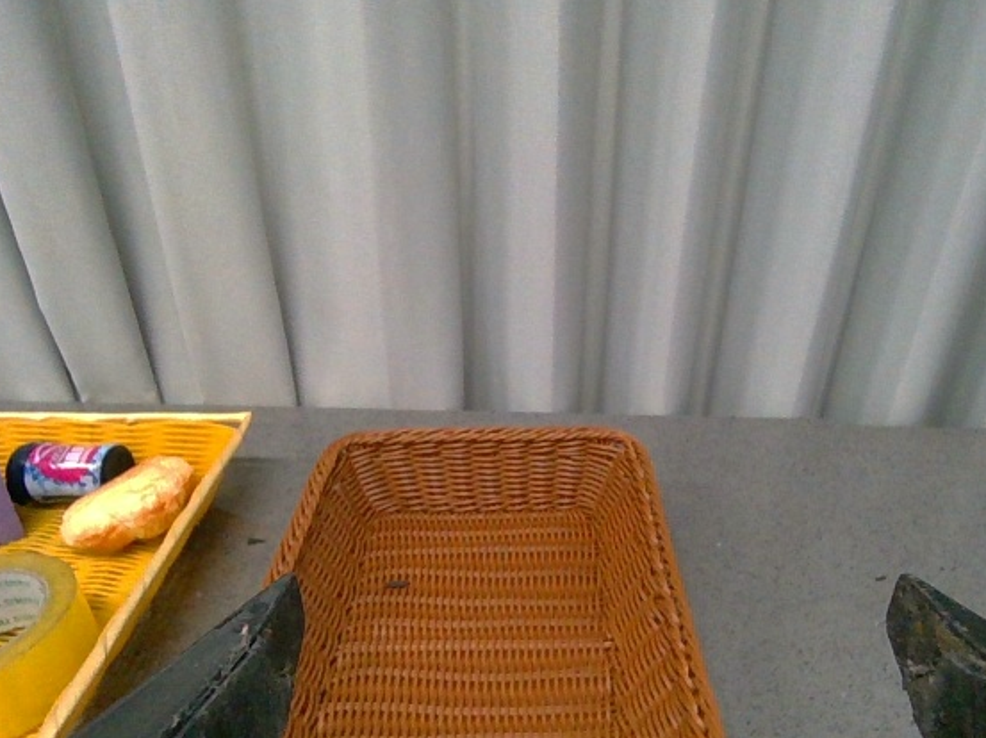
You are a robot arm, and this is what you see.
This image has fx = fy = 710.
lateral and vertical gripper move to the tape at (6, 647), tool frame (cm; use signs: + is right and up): (-28.4, -21.7)
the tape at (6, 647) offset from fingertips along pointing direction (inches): 7.5
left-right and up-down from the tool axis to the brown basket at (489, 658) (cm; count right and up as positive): (-2.9, -26.6)
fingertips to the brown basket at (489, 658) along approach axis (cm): 22.9
